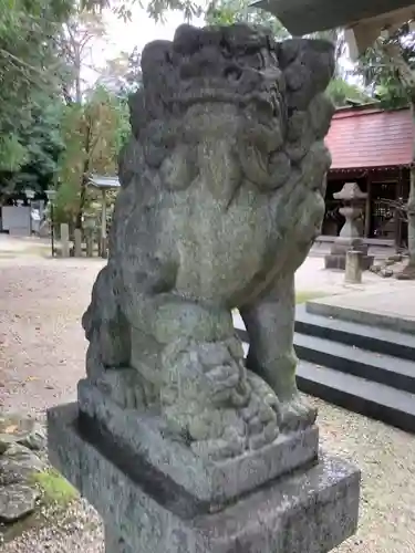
* **the stone komainu statue camera distance:** 1.58 metres
* **the point at <188, 121> depth:** 1.57 metres
* **Euclidean the stone komainu statue at <213, 233>–the stone base block at <182, 456>:** 0.44 metres
* **depth to the stone base block at <182, 456>:** 1.57 metres
* **sensor-to-point at <174, 467> distance:** 1.58 metres
